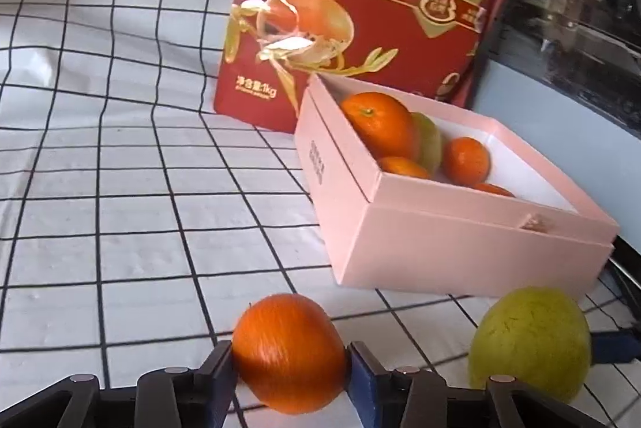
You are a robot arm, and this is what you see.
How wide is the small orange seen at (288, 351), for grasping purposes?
3.3 centimetres.

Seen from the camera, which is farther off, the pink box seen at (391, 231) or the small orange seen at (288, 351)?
The pink box.

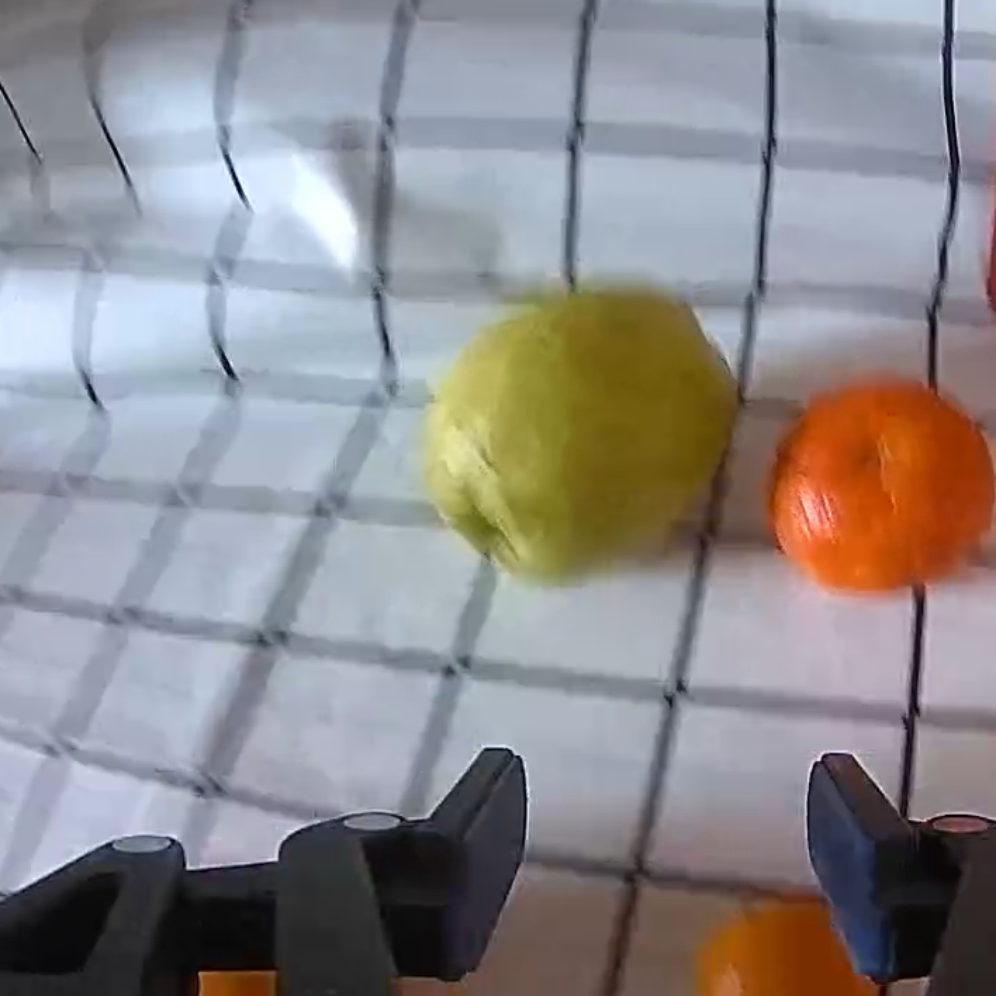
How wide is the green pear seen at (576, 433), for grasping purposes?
6.5 centimetres.

